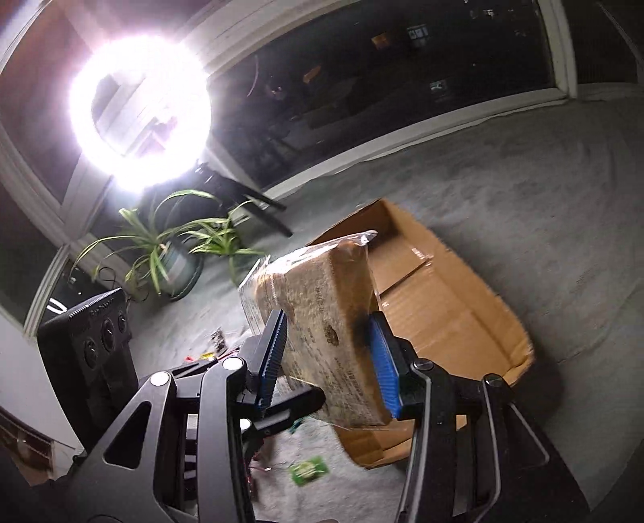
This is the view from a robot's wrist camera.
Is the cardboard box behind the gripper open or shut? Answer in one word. Open
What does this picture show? A black gripper with blue pads holds a brown, plastic-wrapped block in front of a cardboard box on a grey surface, with a potted plant and a bright ring light by dark windows behind.
is the box at x=443, y=306 nearer to camera compared to the point at x=318, y=298 No.
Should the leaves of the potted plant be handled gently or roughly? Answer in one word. Gently
How far from the camera would you say pixel x=255, y=412 is? 67 mm.
